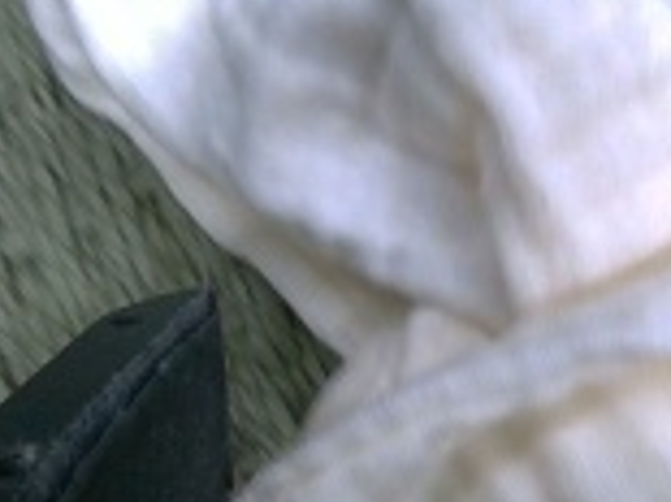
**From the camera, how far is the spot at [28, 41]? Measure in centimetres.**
17.3 centimetres.

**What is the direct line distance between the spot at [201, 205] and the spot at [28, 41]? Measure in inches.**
2.0 inches.

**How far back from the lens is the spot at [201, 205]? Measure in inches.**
5.7 inches.

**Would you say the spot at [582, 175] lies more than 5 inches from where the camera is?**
No.

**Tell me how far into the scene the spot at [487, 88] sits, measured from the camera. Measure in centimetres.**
10.1 centimetres.

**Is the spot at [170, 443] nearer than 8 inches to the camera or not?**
Yes.

